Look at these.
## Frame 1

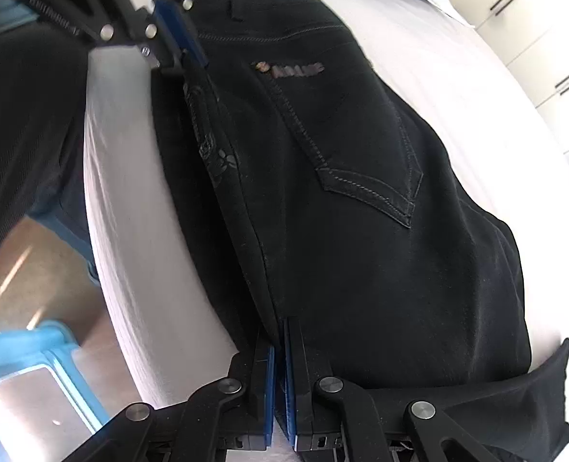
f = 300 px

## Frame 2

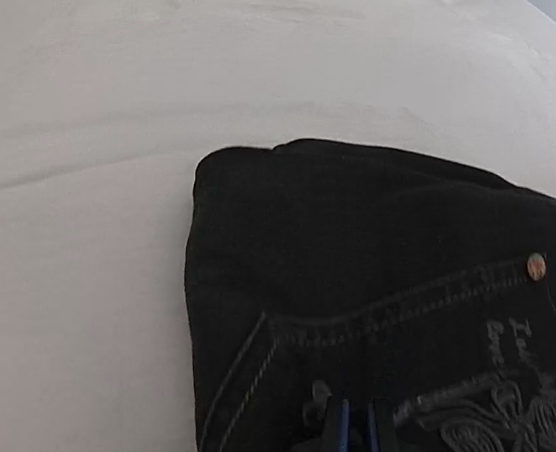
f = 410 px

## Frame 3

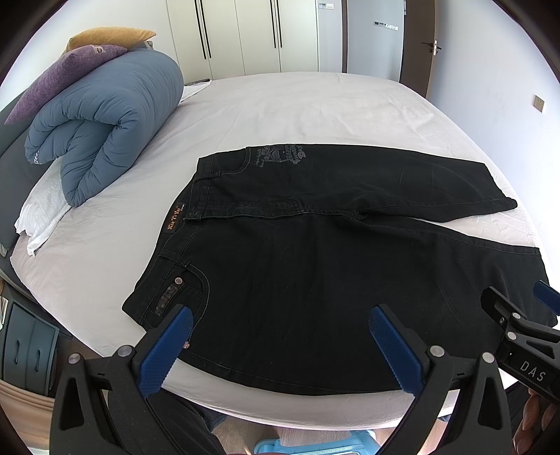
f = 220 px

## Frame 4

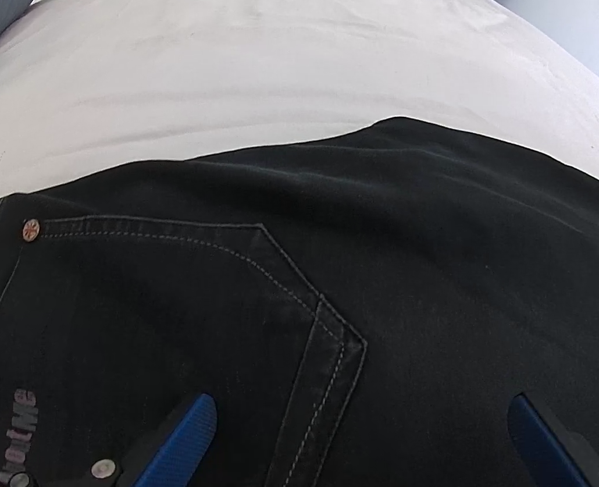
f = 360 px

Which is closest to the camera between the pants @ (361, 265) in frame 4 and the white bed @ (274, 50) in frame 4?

I'd say the pants.

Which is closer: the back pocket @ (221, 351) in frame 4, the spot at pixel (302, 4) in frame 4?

The back pocket @ (221, 351) in frame 4.

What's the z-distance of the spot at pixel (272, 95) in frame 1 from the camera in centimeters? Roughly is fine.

Roughly 18 centimetres from the viewpoint.

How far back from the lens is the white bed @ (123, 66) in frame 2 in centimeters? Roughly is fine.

Roughly 27 centimetres.

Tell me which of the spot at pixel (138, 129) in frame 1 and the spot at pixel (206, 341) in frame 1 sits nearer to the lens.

It's the spot at pixel (206, 341) in frame 1.

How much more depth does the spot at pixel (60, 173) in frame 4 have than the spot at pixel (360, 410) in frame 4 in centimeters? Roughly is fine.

Around 7 centimetres deeper.

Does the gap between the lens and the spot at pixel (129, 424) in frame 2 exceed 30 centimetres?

no

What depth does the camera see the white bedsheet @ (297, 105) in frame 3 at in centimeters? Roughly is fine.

The camera is 65 centimetres from the white bedsheet @ (297, 105) in frame 3.

